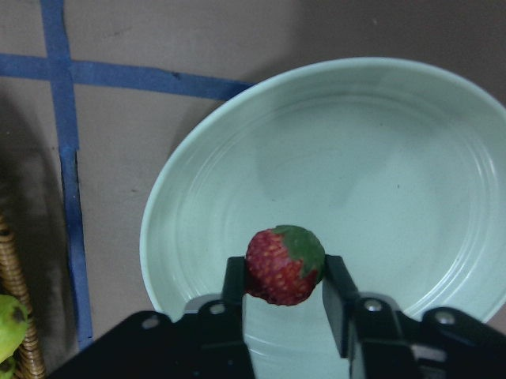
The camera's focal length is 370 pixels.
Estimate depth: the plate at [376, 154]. 180mm
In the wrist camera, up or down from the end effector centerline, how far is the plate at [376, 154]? up by 50mm
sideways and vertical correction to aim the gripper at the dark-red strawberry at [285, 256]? left by 1mm, then up by 16mm
